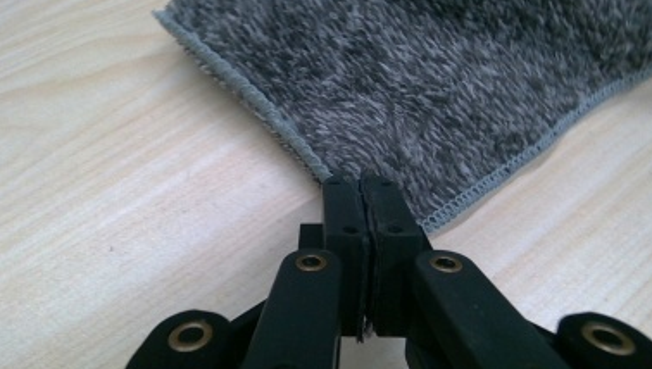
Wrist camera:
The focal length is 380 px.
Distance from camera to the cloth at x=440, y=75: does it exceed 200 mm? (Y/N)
N

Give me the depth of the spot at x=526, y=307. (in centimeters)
10.5 cm

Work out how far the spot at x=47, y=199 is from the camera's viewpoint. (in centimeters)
12.0 cm

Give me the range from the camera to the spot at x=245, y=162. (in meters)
0.126 m

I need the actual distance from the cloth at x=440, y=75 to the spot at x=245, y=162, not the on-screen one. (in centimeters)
7.1 cm

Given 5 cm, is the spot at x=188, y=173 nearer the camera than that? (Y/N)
N

